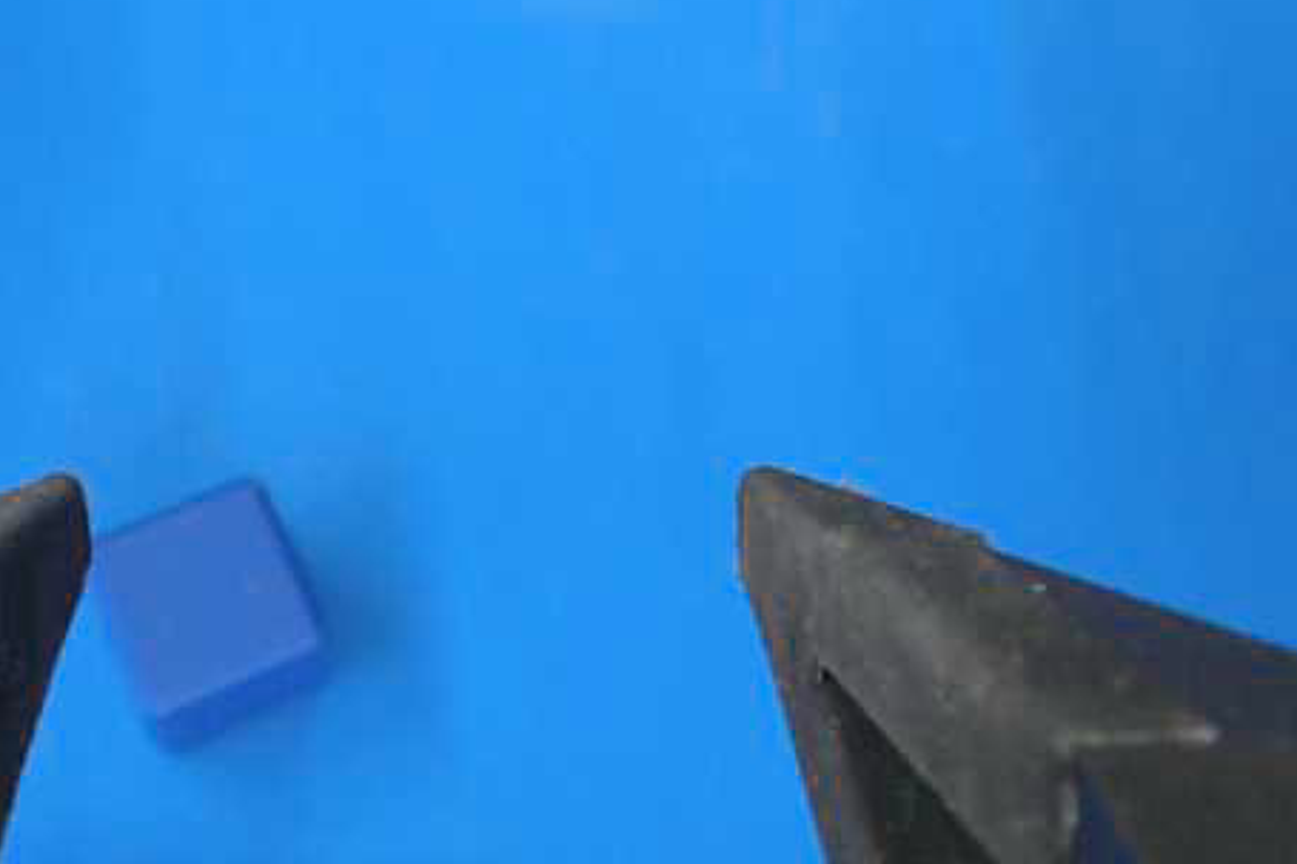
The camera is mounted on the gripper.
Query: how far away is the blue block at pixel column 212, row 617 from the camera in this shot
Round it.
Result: About 0.37 metres from the camera.
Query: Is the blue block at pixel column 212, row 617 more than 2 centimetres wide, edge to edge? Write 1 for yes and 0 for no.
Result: 1
